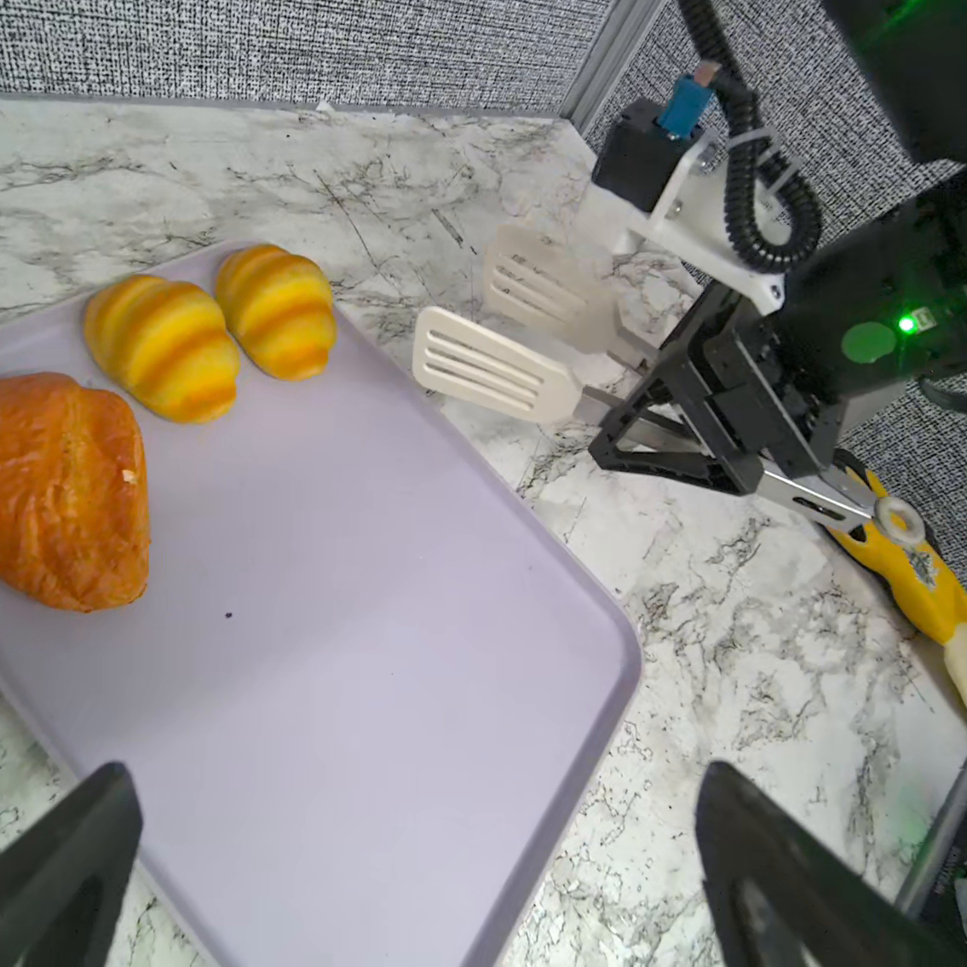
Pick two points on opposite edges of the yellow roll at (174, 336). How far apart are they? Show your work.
Actual span: about 6.5 cm
Edges: (129, 391), (209, 295)
Span in the image = sqrt((209 - 129)^2 + (391 - 295)^2) = 125 px
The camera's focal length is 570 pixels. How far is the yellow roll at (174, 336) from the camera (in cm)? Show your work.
Distance from the camera = focal length * actual span / span in the image = 570 * 6.5 / 125 = 29.6 cm
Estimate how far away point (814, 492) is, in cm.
25.2
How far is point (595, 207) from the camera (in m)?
0.245
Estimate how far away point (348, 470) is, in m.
0.350
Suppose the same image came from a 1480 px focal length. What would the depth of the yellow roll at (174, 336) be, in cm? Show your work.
Distance from the camera = focal length * actual span / span in the image = 1480 * 6.5 / 125 = 77.0 cm
